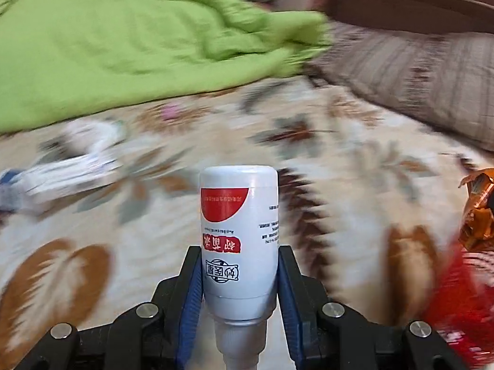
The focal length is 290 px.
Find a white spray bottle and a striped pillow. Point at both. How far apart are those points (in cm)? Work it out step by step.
White spray bottle: pixel (238, 196), depth ≈ 9.7 cm
Striped pillow: pixel (461, 83), depth ≈ 47.5 cm
Offset across the image ≈ 52.9 cm
Depth offset = 47.5 - 9.7 = 37.8 cm
Total distance = √(offset across the image² + depth offset²) = √(52.9² + 37.8²) = 65.0 cm
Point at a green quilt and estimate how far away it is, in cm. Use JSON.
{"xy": [51, 42], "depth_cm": 49.9}
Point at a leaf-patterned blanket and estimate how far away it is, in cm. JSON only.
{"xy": [77, 266], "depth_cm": 23.6}
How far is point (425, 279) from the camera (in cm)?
25.5
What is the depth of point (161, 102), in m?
0.568
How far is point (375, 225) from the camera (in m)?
0.295
